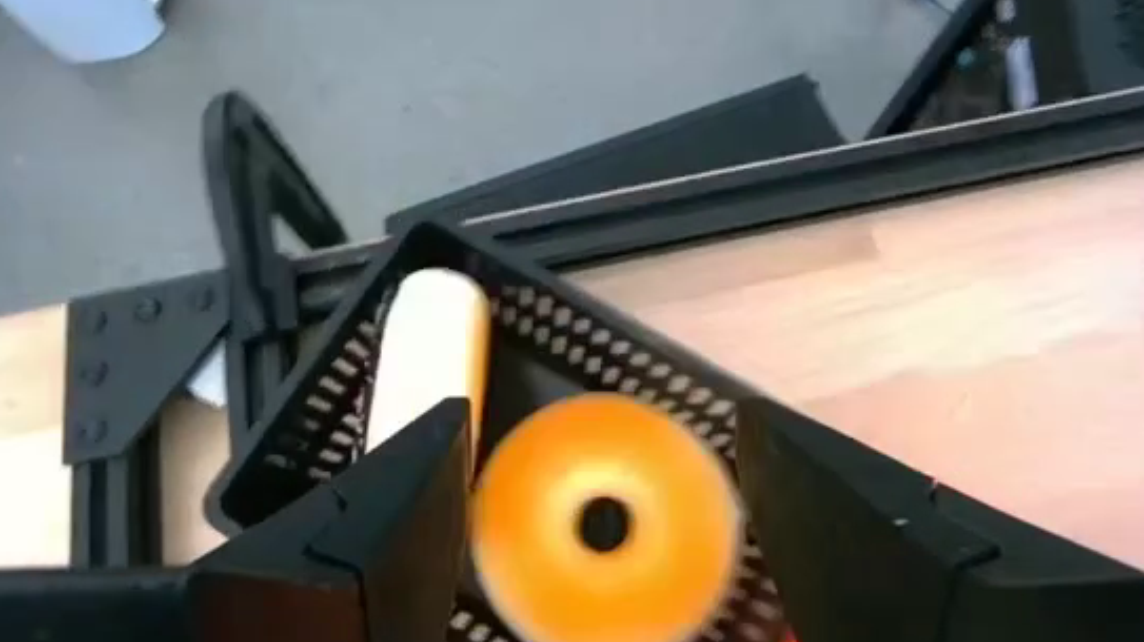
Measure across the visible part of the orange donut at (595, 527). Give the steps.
Physical size ≈ 7.8 cm
Edges: (507, 436), (700, 629)
Size in pixels = √((700 − 507)² + (629 − 436)²) = 273 px
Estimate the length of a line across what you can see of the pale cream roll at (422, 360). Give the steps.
Physical size ≈ 2.7 cm
Edges: (380, 357), (485, 366)
Size in pixels = √((485 − 380)² + (366 − 357)²) = 105 px
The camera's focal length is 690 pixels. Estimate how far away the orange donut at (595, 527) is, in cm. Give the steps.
Depth = focal length × physical size ÷ size in pixels = 690 × 7.8 ÷ 273 = 19.7 cm
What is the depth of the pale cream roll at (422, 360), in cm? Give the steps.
Depth = focal length × physical size ÷ size in pixels = 690 × 2.7 ÷ 105 = 17.7 cm
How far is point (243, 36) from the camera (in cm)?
138.8
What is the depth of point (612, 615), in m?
0.187
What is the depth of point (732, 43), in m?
1.296
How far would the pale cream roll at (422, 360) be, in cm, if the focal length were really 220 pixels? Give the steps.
Depth = focal length × physical size ÷ size in pixels = 220 × 2.7 ÷ 105 = 5.7 cm
